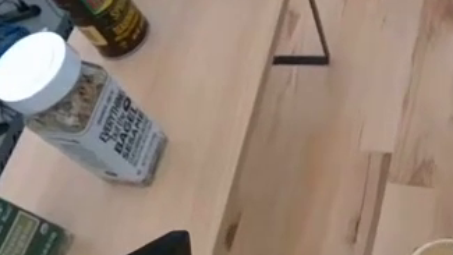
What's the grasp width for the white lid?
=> around 42 millimetres
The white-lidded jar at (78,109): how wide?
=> around 49 millimetres
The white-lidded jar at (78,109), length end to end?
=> around 109 millimetres
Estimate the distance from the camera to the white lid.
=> around 227 millimetres
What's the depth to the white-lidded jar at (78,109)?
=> around 243 millimetres
